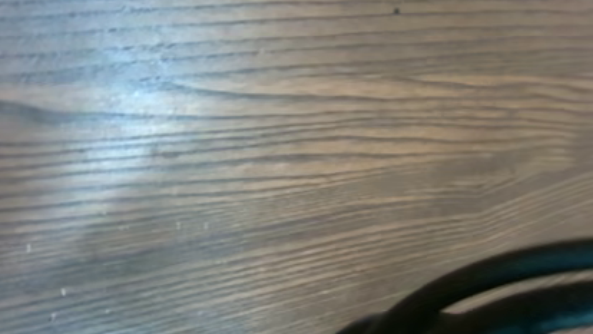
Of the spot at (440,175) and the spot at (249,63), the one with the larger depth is the spot at (440,175).
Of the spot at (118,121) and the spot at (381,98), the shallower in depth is the spot at (118,121).
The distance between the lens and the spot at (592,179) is 37.1cm.
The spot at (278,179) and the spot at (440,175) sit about 11.3cm from each other.
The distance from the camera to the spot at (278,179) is 24.1cm.
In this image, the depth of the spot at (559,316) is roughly 7.6cm.
